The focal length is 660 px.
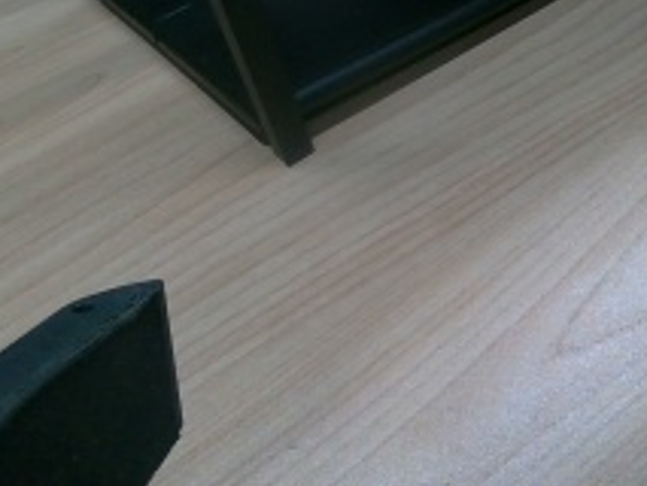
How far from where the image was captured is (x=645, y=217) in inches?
7.04

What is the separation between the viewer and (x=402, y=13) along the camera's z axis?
0.274m

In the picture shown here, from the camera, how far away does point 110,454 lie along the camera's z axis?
8.2cm

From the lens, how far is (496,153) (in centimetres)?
21.6

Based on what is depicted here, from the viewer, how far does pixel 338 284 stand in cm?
19.2

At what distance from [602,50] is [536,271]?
0.390 feet

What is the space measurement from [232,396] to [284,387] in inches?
0.54

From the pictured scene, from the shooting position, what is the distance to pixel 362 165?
0.230 meters

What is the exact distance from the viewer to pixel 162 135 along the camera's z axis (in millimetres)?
275

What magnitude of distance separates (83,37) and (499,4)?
0.709ft

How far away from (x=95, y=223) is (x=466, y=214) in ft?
0.424

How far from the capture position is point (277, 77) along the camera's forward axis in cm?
21.8

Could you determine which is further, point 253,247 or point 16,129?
point 16,129

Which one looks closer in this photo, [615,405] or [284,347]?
[615,405]

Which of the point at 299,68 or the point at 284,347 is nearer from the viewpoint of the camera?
the point at 284,347

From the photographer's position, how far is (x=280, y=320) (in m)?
0.188

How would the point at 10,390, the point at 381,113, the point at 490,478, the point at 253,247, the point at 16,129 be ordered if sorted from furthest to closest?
the point at 16,129, the point at 381,113, the point at 253,247, the point at 490,478, the point at 10,390

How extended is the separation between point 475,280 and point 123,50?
0.780ft

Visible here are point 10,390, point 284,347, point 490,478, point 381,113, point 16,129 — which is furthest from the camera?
point 16,129

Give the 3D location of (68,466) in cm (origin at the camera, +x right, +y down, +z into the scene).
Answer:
(-2.7, 2.4, 7.4)

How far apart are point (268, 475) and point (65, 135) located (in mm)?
196

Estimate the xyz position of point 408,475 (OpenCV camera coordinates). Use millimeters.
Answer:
(19, 52, 144)

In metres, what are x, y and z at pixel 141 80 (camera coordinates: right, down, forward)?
(-0.079, -0.072, 0.313)
